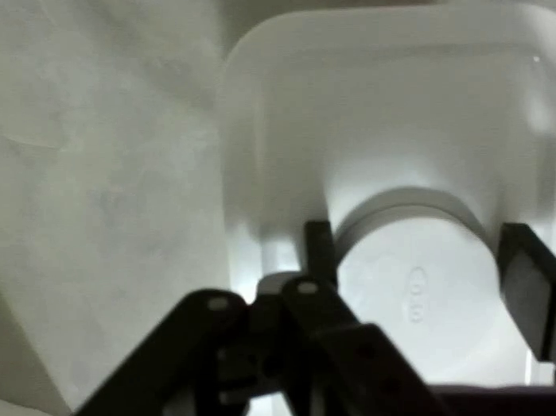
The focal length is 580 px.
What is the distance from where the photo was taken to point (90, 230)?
1.193 feet

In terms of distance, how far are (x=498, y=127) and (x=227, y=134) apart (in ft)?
0.263

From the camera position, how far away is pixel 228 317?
4.48 inches

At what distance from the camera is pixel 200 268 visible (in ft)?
1.210

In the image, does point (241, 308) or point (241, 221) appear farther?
point (241, 221)

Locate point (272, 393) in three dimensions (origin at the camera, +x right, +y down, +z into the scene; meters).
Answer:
(-0.001, 0.038, 0.122)

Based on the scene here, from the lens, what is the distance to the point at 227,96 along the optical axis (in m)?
0.166

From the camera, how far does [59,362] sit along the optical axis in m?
0.388

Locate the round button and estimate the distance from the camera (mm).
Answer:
[417, 300], 165 mm

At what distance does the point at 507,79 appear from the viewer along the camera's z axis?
16.6 centimetres

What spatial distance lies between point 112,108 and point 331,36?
214 mm

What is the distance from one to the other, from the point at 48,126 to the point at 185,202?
0.090 metres

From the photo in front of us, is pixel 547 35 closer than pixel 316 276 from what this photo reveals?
No

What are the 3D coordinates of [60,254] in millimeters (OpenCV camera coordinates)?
(-132, 28, 368)

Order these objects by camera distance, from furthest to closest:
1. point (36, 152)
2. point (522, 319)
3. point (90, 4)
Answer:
point (36, 152)
point (90, 4)
point (522, 319)

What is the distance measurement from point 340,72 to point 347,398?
0.103 m

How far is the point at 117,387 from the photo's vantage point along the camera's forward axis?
0.096m

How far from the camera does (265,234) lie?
0.176m
